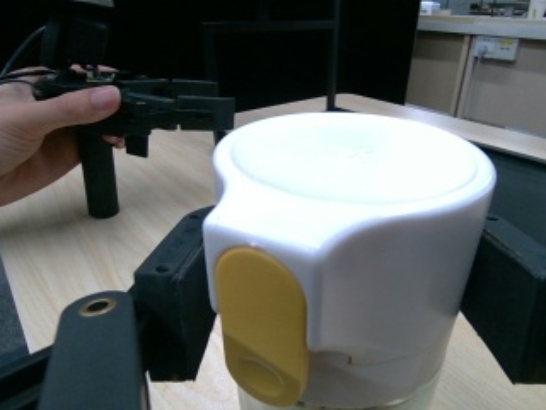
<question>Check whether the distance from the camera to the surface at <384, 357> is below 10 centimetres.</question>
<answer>yes</answer>
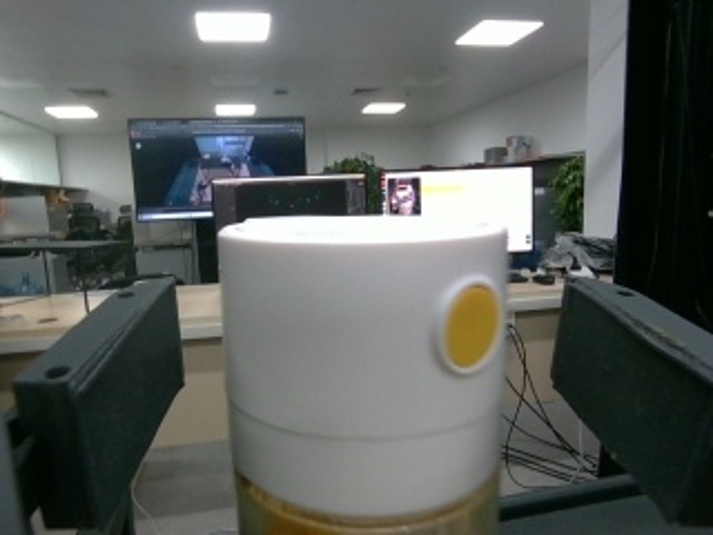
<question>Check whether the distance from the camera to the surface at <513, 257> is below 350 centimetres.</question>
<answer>yes</answer>
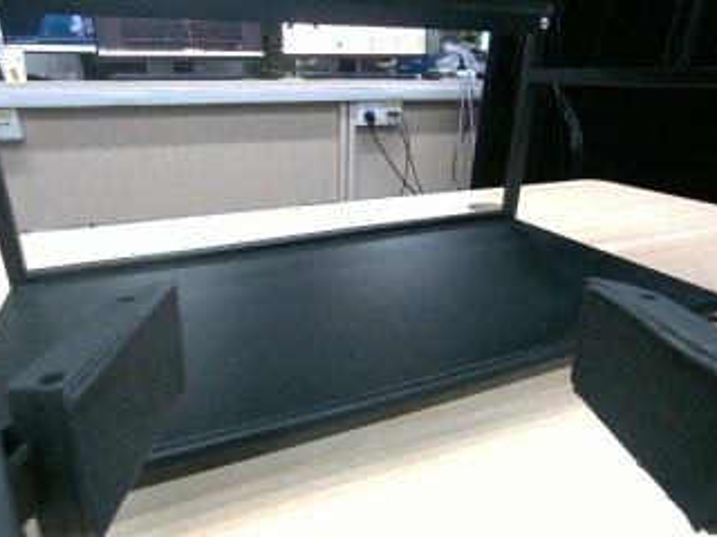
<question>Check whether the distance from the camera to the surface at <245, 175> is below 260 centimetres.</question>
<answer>yes</answer>
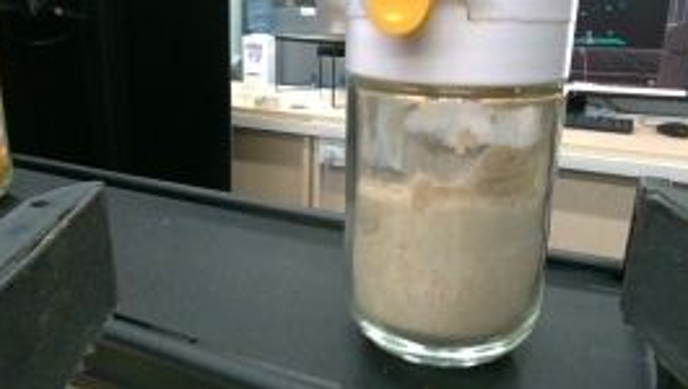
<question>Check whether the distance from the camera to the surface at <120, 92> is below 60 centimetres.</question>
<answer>no</answer>
